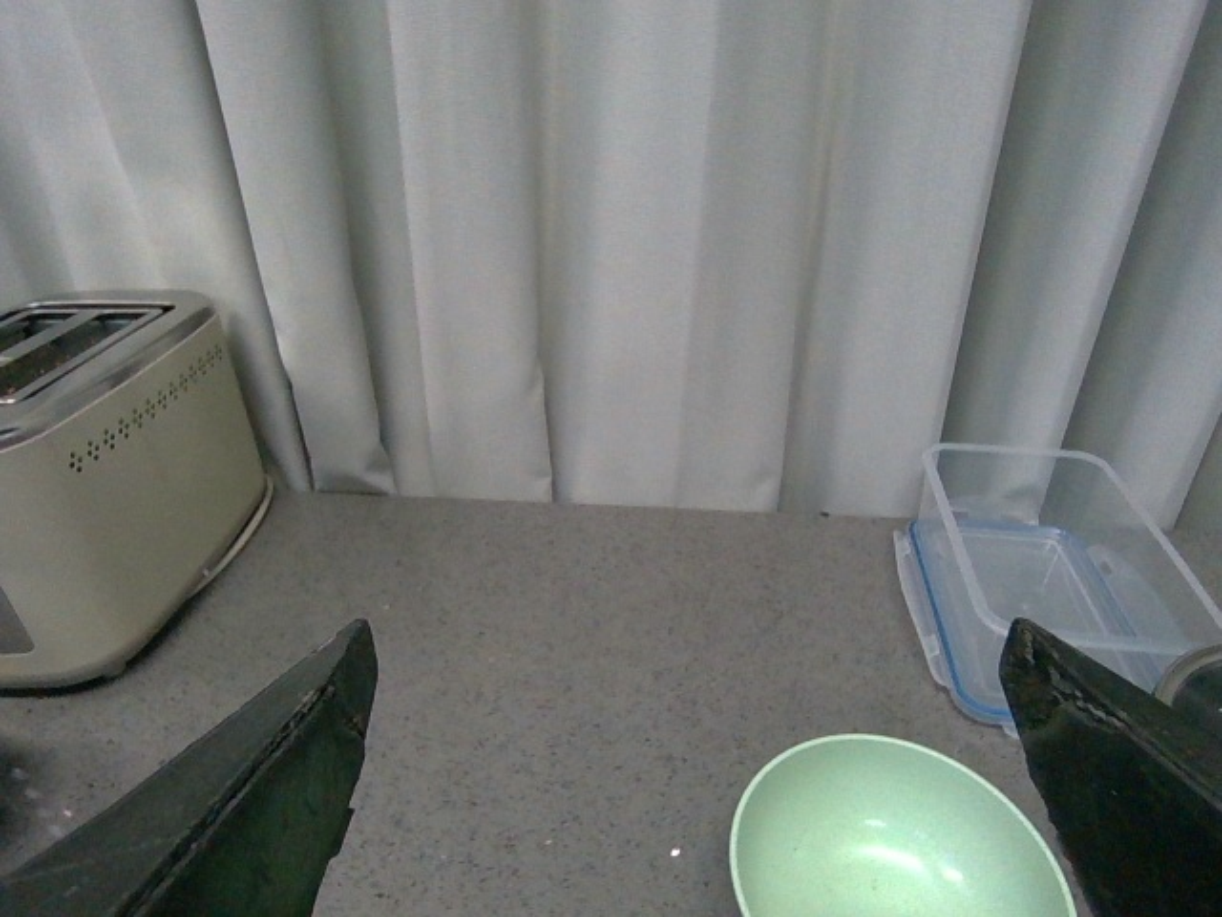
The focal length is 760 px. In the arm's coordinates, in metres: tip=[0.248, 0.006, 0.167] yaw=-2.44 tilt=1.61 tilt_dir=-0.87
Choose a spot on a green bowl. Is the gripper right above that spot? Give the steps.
Green bowl: pixel (854, 826)
Spot straight below the gripper: below the image
Error right in the image ≈ 0.102 m
Error up in the image ≈ 0.168 m
Image right, in the arm's axes = (cos(yaw), sin(yaw)) = (cos(-2.44), sin(-2.44)) = (-0.764, -0.645)
Image up, in the arm's axes = (-sin(yaw), cos(yaw)) = (0.645, -0.764)
Move = error right * image right + error up * image up = 0.102 * (-0.764, -0.645) + 0.168 * (0.645, -0.764) = (0.030, -0.194) m
Target = tip + move = (0.248, 0.006) + (0.030, -0.194) = (0.278, -0.188) m
Length of the move = sqrt(0.030^2 + (-0.194)^2) = 0.196 m
Lined up (within 0.02 m)? 0.196 >= 0.02, so no
